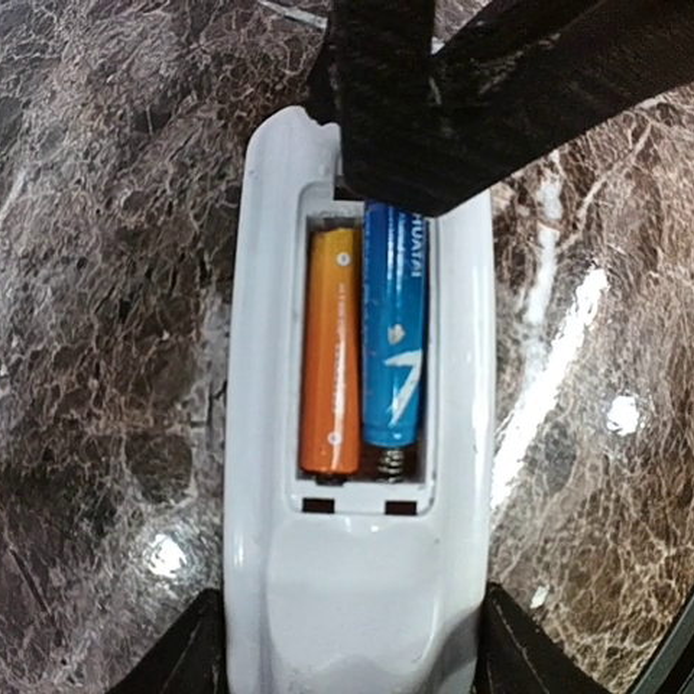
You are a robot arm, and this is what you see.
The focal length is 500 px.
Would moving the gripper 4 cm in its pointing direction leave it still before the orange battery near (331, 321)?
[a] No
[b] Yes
[a]
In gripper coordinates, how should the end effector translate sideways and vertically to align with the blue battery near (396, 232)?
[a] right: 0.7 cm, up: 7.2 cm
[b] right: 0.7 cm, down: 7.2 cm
[a]
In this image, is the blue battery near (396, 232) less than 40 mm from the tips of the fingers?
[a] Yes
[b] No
[b]
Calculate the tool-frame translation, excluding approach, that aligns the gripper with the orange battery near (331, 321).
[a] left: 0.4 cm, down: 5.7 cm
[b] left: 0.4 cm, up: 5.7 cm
[b]
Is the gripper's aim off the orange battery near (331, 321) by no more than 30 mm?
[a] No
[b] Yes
[a]
